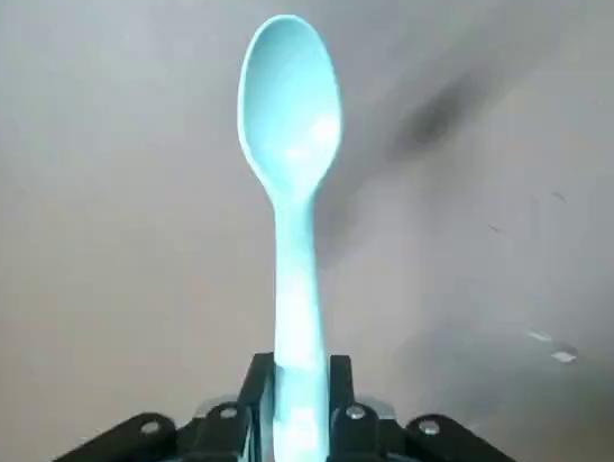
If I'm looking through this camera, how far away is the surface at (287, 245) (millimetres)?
139 mm
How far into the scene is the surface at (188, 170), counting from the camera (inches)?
8.8 in
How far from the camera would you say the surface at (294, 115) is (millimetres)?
139 mm
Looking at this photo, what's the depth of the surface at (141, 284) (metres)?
0.257 m
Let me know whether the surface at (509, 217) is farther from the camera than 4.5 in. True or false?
true
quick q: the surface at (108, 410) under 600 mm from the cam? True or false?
true
